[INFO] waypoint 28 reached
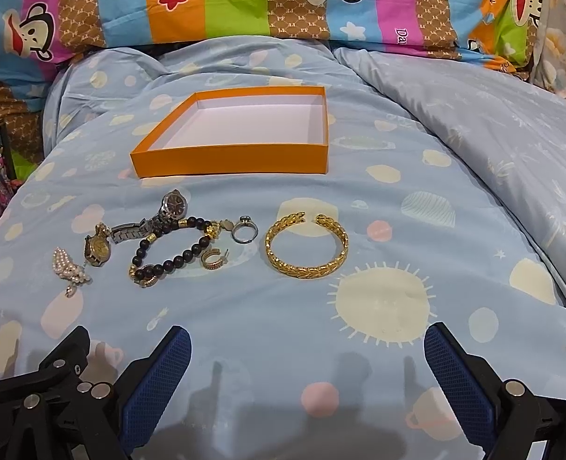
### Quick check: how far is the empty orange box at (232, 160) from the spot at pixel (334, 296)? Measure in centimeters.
Roughly 16.3 cm.

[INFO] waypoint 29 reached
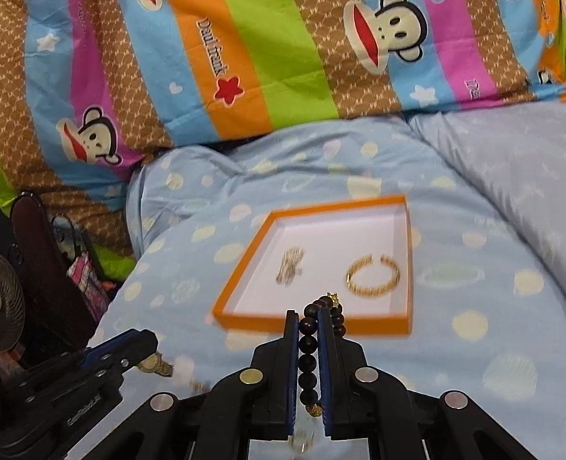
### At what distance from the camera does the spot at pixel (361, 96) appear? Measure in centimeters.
Roughly 58.7 cm.

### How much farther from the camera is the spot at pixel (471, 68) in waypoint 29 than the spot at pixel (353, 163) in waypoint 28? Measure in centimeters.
22.6 cm.

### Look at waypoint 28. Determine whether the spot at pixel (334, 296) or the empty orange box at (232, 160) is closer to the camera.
The spot at pixel (334, 296).

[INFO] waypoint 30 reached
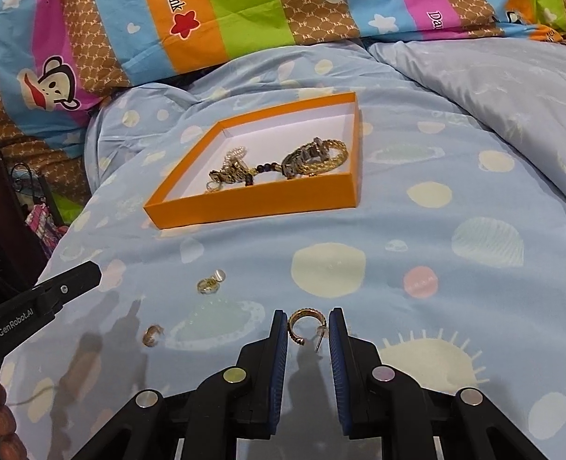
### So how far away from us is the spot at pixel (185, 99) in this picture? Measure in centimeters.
Roughly 60.2 cm.

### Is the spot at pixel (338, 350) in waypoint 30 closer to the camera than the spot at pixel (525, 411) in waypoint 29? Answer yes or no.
Yes.

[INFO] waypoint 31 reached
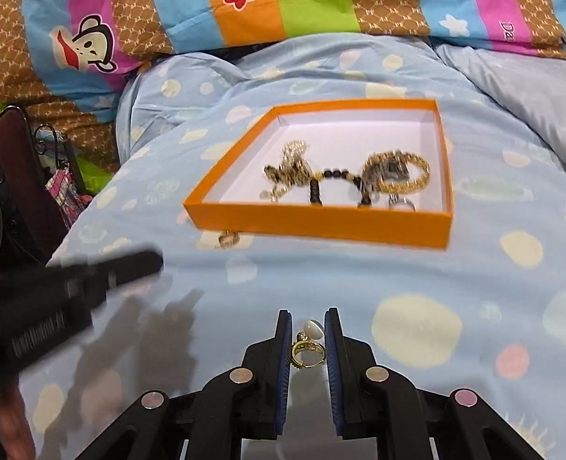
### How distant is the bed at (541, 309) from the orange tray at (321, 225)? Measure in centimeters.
Roughly 15.2 cm.

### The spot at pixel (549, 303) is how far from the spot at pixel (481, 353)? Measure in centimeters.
Roughly 5.7 cm.

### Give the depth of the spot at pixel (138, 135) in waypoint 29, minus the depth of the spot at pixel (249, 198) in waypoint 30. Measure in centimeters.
42.0 cm.

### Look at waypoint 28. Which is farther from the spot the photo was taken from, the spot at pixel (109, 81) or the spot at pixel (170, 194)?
The spot at pixel (109, 81).

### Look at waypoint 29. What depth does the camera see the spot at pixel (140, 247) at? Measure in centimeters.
Roughly 72.2 cm.

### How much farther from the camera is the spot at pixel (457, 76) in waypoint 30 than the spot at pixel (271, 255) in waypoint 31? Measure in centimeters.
10.0 cm.

